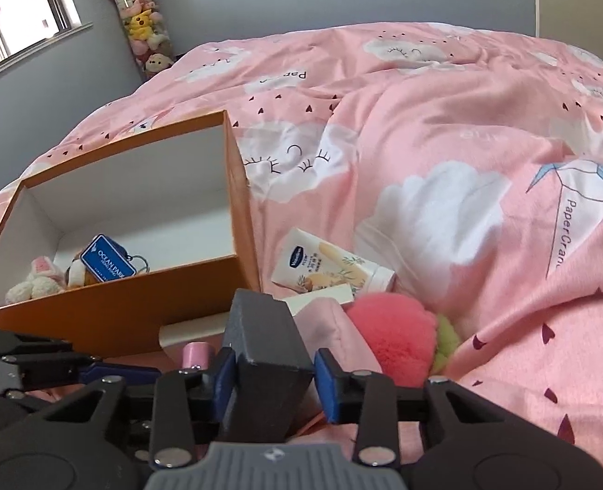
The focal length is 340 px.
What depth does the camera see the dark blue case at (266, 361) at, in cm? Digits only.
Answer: 11.8
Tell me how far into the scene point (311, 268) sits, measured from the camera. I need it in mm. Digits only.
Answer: 327
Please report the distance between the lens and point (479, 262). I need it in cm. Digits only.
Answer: 23.1
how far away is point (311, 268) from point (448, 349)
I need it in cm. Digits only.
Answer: 14.8
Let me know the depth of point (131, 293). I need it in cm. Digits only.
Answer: 23.6
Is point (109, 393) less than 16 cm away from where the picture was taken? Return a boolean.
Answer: true
